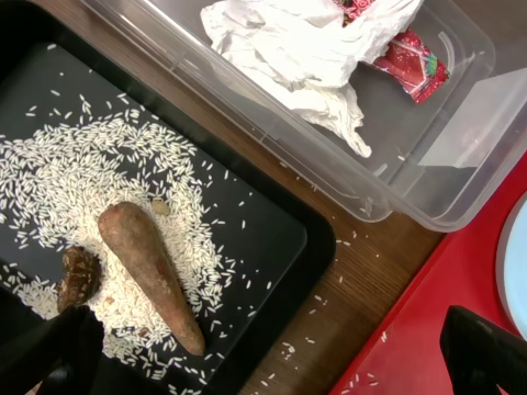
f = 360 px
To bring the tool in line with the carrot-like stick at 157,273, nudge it left.
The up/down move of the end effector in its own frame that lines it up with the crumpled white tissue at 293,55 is 0.052 meters up.
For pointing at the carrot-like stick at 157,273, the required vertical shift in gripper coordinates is down.
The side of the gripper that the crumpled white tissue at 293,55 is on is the right.
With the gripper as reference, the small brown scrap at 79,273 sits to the left.
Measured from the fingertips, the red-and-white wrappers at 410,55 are 0.251 meters away.
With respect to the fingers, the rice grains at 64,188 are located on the left.
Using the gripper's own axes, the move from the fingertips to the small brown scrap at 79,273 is 0.129 meters to the left, 0.078 meters down and 0.121 meters forward.
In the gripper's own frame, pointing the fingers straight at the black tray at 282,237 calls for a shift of 0.009 meters to the right and 0.079 meters down.
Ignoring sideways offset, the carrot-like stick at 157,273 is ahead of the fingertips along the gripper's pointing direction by 0.123 meters.
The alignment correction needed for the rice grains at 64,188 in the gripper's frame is 0.149 meters to the left and 0.034 meters down.
